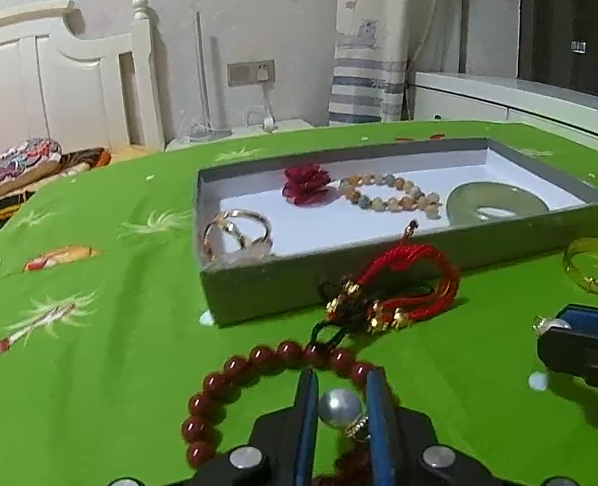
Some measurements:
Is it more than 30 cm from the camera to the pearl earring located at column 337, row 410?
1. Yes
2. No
2
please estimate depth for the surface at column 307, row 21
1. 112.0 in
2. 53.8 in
2
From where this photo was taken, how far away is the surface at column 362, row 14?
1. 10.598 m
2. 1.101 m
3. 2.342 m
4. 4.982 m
2
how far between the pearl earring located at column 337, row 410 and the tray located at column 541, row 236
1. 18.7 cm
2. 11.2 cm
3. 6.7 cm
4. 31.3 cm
1
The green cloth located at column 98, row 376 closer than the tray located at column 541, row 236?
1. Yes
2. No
1
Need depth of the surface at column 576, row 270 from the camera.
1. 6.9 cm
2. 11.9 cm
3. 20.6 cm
3
